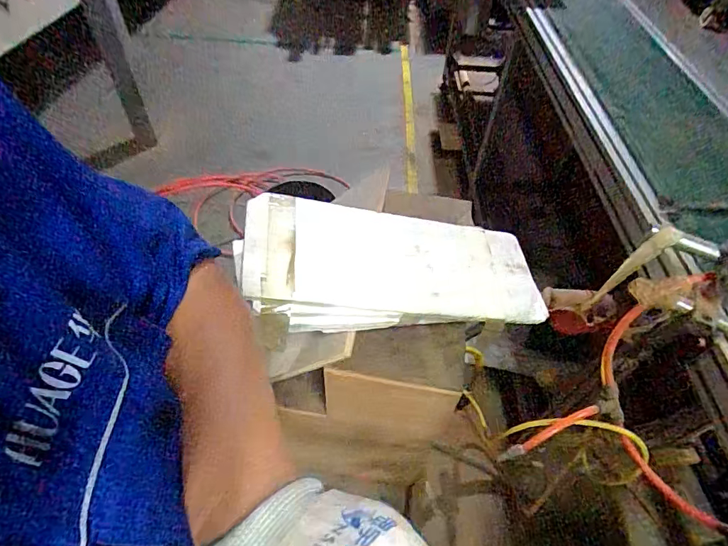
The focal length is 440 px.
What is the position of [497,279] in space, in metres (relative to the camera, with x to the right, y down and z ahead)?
(0.261, 0.012, 0.848)

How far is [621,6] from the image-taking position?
1475mm

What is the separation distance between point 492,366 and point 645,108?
89.4cm

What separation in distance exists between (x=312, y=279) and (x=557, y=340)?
36.14 inches

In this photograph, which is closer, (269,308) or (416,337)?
(269,308)

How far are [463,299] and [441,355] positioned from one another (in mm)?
136

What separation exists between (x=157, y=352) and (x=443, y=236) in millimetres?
649

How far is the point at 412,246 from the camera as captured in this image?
0.842 m

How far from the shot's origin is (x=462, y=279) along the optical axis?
2.681 ft

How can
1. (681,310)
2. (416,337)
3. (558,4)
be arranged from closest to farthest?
(681,310) < (416,337) < (558,4)

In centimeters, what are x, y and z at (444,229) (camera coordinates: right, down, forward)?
(16.4, -8.7, 88.3)

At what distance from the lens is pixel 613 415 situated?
684 millimetres

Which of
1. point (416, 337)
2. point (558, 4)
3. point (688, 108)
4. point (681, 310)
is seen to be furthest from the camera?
point (558, 4)

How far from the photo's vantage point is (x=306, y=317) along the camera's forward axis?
0.692 metres

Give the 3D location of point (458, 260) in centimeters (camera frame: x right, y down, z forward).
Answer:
(18.3, -2.3, 84.1)

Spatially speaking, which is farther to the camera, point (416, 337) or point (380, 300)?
point (416, 337)

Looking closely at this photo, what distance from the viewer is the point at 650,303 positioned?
633mm

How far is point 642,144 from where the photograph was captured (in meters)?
1.311

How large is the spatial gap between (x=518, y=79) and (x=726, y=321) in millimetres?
1052

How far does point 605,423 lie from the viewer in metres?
0.696

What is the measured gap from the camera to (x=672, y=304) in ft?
2.049

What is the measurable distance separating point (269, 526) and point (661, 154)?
1537 millimetres
